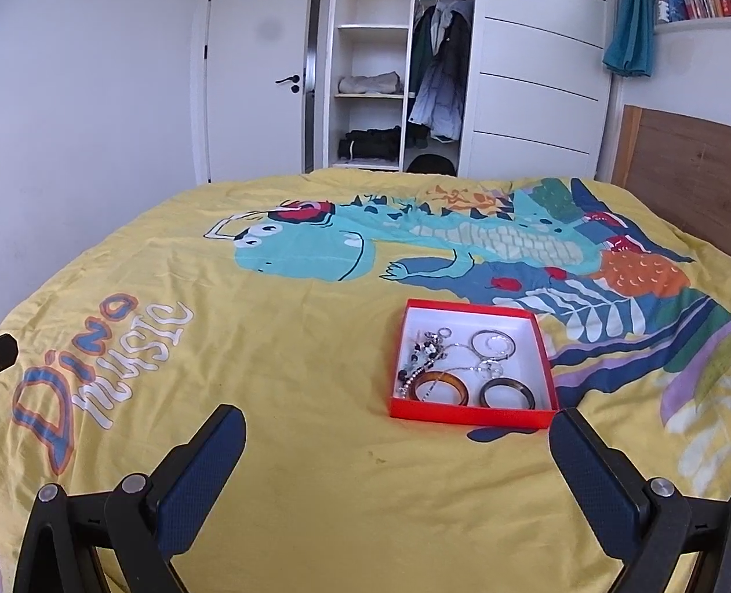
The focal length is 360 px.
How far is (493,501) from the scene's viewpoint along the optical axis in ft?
0.990

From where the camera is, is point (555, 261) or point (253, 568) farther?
point (555, 261)

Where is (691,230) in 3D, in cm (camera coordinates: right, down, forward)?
(107.6, -23.4, 80.7)

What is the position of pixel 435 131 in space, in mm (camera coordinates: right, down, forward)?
(327, -808, 1585)

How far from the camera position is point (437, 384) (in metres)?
0.451

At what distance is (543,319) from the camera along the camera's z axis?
1.800ft

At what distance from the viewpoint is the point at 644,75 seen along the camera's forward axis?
0.997 meters

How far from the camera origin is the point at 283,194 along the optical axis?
1165 millimetres

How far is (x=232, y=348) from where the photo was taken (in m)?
0.510

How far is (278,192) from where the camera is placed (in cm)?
119.3

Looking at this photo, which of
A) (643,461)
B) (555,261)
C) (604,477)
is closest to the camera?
(604,477)

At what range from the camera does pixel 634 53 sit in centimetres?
91.0

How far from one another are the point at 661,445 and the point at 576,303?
13.63 inches

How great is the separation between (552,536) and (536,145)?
1721mm

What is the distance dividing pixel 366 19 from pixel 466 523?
237.1 cm

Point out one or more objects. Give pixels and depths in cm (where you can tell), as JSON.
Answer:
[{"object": "yellow bedspread", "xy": [302, 386], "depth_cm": 45.1}, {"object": "red tray", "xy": [471, 413], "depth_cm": 38.4}, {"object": "bangle", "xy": [507, 395]}]

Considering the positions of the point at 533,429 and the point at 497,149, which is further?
the point at 497,149

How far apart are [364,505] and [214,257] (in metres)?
0.633
